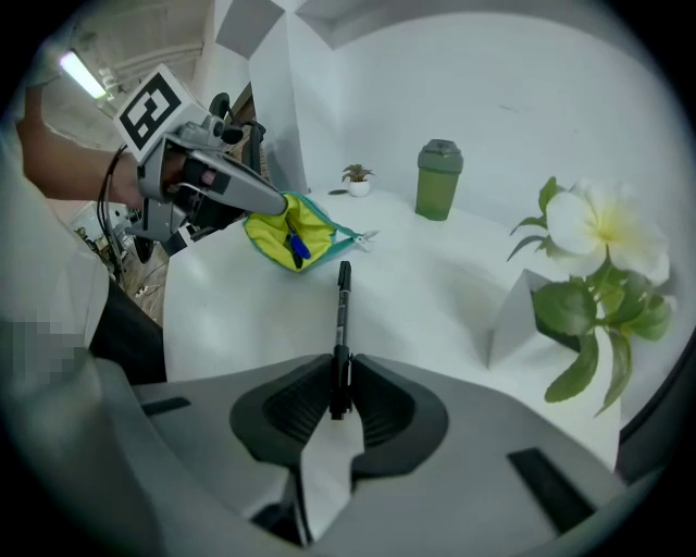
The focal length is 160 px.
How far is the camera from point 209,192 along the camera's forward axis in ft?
0.364

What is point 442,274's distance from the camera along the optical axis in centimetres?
19.4

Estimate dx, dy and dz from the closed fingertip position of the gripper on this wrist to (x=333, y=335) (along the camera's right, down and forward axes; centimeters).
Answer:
(-0.6, 0.3, 3.7)

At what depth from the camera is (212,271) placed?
230mm

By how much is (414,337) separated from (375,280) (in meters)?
0.082

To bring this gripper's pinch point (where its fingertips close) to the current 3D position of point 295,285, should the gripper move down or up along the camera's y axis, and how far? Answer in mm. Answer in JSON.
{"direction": "up", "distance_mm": 39}

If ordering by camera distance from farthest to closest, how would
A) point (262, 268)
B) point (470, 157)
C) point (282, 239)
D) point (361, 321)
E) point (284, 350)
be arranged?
point (470, 157) → point (262, 268) → point (282, 239) → point (361, 321) → point (284, 350)

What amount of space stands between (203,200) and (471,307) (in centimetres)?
30.2

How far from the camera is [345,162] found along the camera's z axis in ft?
2.092

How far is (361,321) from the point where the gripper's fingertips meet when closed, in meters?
0.052

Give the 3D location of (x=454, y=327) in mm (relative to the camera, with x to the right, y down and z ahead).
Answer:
(103, 52, 139)

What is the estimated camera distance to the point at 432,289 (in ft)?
0.579

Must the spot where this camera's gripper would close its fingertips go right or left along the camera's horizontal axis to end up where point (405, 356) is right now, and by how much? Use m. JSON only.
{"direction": "right", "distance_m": 0.055}

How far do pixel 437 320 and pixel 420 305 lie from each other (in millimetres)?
24

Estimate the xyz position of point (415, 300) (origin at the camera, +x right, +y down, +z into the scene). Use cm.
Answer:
(7.3, 2.9, 16.7)

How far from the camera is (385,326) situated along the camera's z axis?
148 millimetres

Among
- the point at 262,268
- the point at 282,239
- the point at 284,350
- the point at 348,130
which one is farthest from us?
the point at 348,130

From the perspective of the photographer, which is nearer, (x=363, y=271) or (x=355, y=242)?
(x=363, y=271)

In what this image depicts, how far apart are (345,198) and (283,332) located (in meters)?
0.421

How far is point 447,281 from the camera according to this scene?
185mm

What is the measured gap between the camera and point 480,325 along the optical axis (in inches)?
5.34

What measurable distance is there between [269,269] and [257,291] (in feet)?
0.140

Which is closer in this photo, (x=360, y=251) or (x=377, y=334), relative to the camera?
(x=377, y=334)

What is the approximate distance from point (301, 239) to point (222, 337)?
144 mm

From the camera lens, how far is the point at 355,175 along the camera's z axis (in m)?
0.415

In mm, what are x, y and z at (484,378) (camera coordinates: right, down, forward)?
(114, 87, 99)

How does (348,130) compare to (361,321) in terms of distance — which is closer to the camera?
(361,321)
